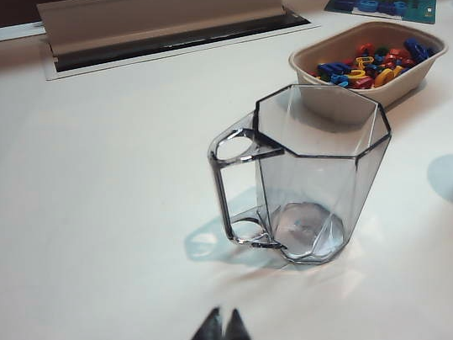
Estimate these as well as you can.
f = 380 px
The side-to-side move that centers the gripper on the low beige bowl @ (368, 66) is 13 cm to the right.
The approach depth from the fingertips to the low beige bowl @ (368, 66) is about 38 cm.
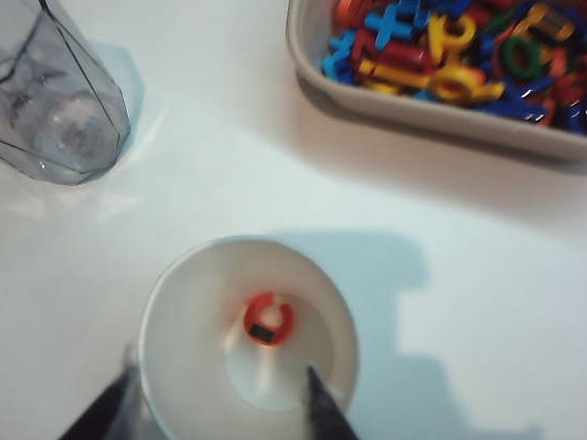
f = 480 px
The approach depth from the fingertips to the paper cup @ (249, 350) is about 9 cm.
